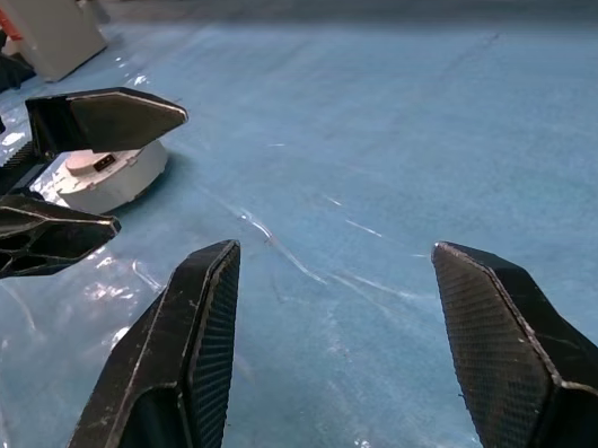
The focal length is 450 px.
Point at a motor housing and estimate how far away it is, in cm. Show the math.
Position in the image: (115, 173)
Opposite edges: (53, 187), (163, 172)
Span in pixels = √((163 - 53)² + (187 - 172)²) = 111 px
Real span ≈ 8.4 cm
Distance from the camera = focal length · real span / span in pixels = 450 · 8.4 / 111 = 34.1 cm
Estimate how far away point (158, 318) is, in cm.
7.2
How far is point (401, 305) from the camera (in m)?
0.197
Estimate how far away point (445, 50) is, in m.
0.360
